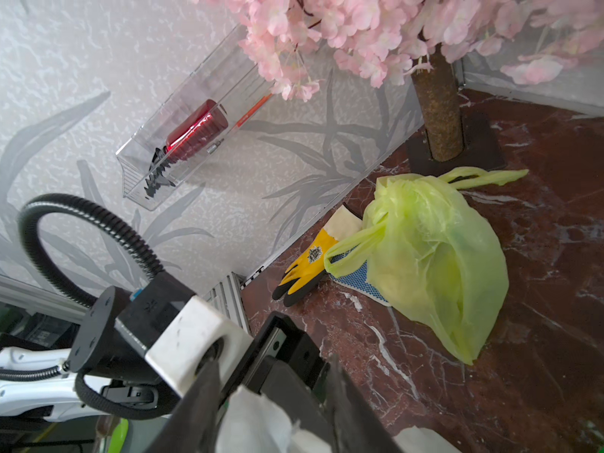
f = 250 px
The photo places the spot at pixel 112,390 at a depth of twenty-two centimetres.
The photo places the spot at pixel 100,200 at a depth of forty-eight centimetres.
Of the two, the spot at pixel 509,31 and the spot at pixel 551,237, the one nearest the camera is the spot at pixel 509,31.
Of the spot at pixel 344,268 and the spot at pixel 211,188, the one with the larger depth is the spot at pixel 211,188.
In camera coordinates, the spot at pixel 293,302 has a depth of fifty-three centimetres.
